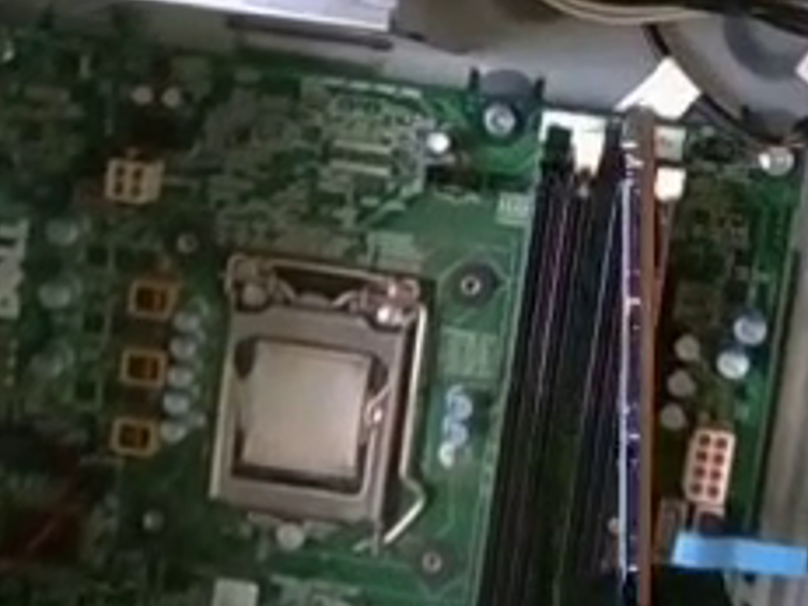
For the CPU socket, is its width over 10 centimeters? (yes/no)
No.
Estimate depth: the CPU socket. In cm, please.
Around 35.8 centimeters.
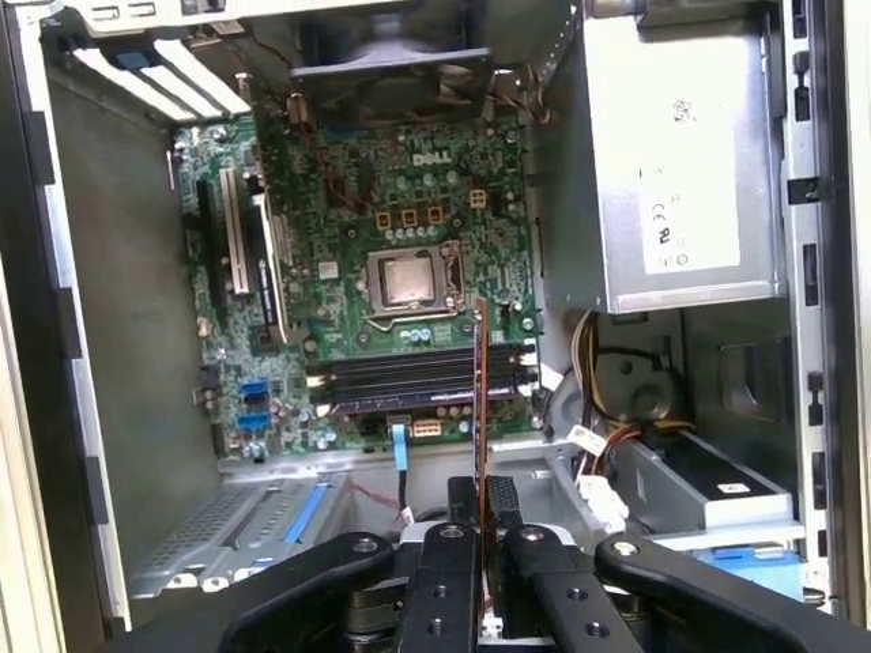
Estimate depth: the green motherboard. In cm, please.
Around 38.0 centimeters.
